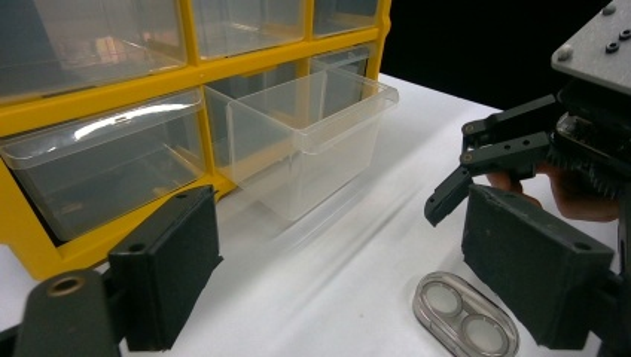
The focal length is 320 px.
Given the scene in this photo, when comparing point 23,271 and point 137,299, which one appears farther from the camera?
point 23,271

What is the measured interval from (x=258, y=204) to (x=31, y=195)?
15.7cm

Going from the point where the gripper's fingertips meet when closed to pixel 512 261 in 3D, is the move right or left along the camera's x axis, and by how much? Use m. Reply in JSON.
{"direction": "right", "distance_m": 0.038}

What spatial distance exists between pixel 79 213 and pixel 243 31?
176 mm

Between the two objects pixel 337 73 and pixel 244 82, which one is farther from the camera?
pixel 337 73

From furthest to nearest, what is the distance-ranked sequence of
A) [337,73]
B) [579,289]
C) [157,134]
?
1. [337,73]
2. [157,134]
3. [579,289]

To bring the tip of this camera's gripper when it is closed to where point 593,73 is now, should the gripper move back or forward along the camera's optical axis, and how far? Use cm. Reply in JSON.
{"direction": "forward", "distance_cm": 2.6}

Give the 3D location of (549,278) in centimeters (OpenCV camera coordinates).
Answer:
(4.9, 2.1, 6.7)

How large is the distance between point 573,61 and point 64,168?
0.278 meters

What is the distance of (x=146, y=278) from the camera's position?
6.7cm

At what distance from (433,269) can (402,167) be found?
144 mm

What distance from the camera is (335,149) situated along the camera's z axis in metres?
0.250

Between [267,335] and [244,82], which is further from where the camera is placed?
[244,82]

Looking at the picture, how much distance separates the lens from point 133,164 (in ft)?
0.748

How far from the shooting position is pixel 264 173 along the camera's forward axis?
0.245m

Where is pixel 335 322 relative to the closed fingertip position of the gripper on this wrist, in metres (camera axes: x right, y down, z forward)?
(0.003, 0.086, 0.096)

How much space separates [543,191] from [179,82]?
0.375 metres

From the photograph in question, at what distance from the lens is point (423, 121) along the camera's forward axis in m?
0.475

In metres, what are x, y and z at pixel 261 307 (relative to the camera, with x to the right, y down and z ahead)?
(-0.036, 0.085, 0.214)

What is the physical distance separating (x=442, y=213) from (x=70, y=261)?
24.3 centimetres

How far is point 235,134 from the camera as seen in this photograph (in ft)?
0.795

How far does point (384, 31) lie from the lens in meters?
0.385

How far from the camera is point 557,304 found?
0.065 meters

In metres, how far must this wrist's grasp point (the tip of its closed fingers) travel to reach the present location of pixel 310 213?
0.181

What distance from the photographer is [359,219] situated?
29.1cm

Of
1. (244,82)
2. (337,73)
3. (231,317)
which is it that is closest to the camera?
(231,317)

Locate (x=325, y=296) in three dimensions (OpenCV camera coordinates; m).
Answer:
(0.007, 0.082, 0.224)
